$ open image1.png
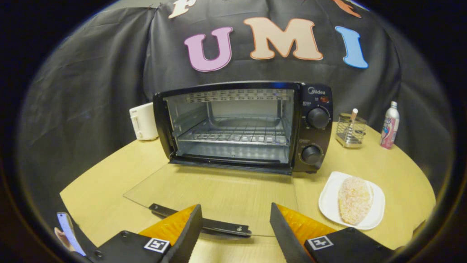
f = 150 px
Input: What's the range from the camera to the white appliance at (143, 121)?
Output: 50.9 cm.
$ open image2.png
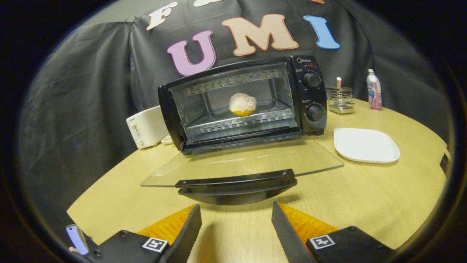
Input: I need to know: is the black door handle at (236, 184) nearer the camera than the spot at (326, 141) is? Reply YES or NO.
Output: YES.
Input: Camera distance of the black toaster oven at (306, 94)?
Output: 25.3 cm.
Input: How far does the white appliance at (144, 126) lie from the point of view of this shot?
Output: 50.8 cm.
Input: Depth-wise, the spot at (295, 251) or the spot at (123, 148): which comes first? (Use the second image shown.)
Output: The spot at (295, 251).
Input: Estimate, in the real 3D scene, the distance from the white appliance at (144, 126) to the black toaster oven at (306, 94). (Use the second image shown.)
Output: 55.3 cm.
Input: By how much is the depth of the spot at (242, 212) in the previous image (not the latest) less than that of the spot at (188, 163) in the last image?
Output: 11.0 cm.
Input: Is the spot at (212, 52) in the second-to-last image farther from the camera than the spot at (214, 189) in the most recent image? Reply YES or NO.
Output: YES.
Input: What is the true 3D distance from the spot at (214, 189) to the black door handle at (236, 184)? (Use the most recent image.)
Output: 2.7 cm.
